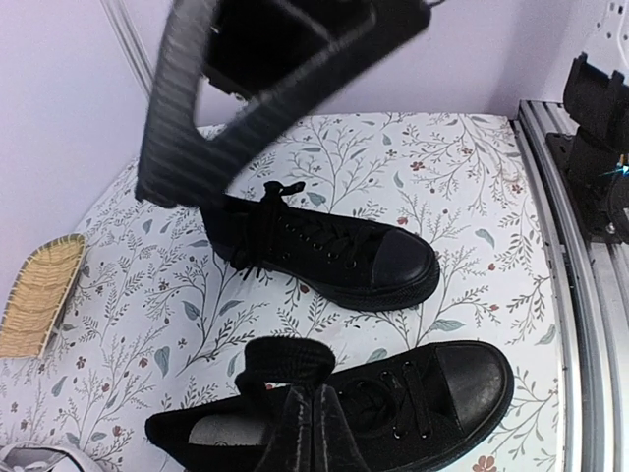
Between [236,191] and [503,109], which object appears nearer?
[236,191]

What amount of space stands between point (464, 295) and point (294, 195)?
23.8cm

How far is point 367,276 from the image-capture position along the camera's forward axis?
264 millimetres

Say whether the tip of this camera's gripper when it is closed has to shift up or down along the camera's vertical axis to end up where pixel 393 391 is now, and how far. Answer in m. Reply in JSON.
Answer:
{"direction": "down", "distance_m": 0.050}

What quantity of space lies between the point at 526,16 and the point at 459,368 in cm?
51.4

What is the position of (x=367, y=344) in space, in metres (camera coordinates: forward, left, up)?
(0.265, -0.046, -0.094)

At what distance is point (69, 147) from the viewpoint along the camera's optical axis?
0.489m

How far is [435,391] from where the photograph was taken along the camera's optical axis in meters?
0.186

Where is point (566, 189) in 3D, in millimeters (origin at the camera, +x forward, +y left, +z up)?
(318, -304, 50)

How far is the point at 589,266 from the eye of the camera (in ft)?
0.823

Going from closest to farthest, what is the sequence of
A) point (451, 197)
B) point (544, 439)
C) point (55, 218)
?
point (544, 439), point (451, 197), point (55, 218)

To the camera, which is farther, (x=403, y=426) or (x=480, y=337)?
(x=480, y=337)

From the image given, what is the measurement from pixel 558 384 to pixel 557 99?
1.620 ft

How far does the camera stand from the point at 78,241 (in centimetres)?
41.7

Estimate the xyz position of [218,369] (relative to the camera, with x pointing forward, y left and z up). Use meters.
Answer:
(0.277, 0.084, -0.124)

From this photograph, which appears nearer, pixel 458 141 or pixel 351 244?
pixel 351 244

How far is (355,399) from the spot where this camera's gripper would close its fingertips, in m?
0.118

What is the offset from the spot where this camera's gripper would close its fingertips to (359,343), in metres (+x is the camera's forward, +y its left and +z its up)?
(0.174, -0.039, -0.042)

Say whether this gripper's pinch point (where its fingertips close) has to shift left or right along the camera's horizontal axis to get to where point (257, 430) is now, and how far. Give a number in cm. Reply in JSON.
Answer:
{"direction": "left", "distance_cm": 3.8}

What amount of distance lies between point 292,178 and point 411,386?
1.045ft

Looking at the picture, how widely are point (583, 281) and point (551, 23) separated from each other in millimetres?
410

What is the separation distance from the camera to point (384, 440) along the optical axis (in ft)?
0.587

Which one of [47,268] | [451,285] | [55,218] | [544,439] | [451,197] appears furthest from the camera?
[55,218]

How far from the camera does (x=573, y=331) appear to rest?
0.743 feet

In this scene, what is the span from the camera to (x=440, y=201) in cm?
35.6

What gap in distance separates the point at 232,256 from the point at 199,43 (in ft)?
0.889

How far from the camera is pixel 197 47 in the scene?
6.3 cm
